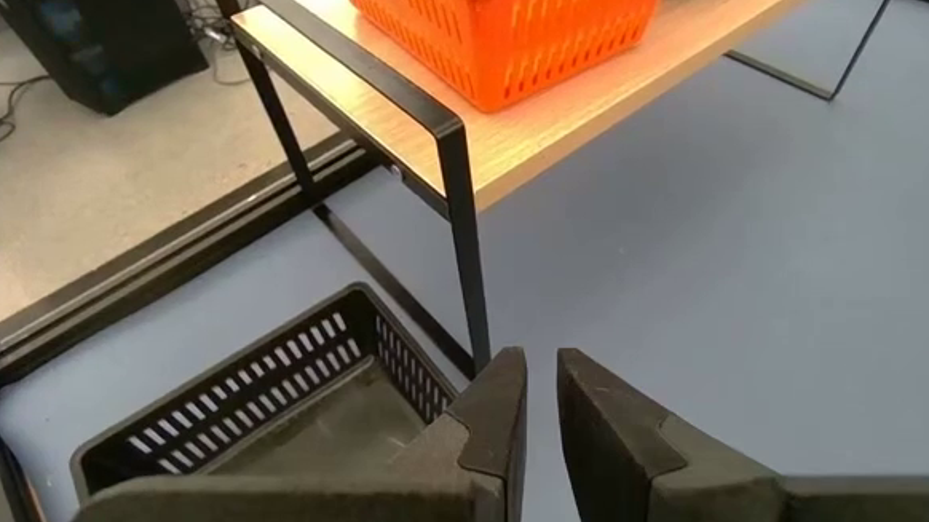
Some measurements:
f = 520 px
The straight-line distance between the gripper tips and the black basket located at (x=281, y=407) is 23 cm.
